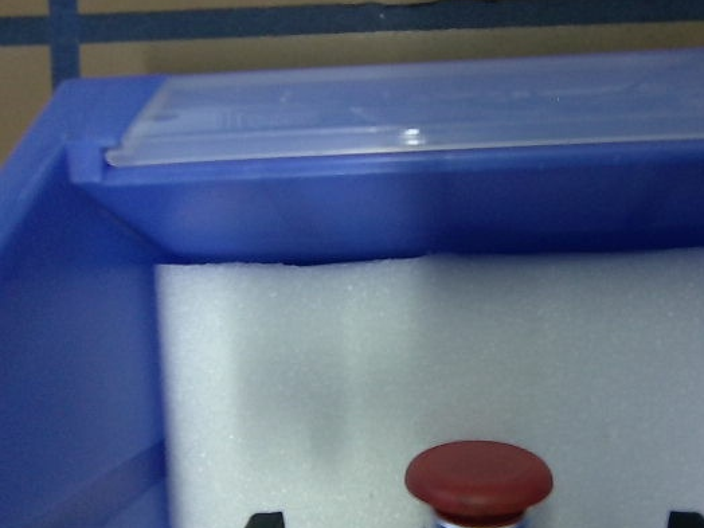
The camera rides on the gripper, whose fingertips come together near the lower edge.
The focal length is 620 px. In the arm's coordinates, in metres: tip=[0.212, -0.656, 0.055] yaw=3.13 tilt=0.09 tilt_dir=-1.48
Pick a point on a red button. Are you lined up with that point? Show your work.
Red button: at (476, 482)
Spot straight below the gripper: (481, 524)
Offset right in the image ≈ -0.002 m
Offset up in the image ≈ 0.012 m
Image right, in the arm's axes = (cos(yaw), sin(yaw)) = (cos(3.13), sin(3.13)) = (-1.000, 0.012)
Image up, in the arm's axes = (-sin(yaw), cos(yaw)) = (-0.012, -1.000)
Move = offset right × image right + offset up × image up = -0.002 × (-1.000, 0.012) + 0.012 × (-0.012, -1.000) = (0.002, -0.012) m
Goal = tip + move = (0.212, -0.656) + (0.002, -0.012) = (0.214, -0.668) m
Length of the move = √(0.002² + (-0.012)²) = 0.012 m
Lined up (within 0.02 m)? 0.012 < 0.02, so yes
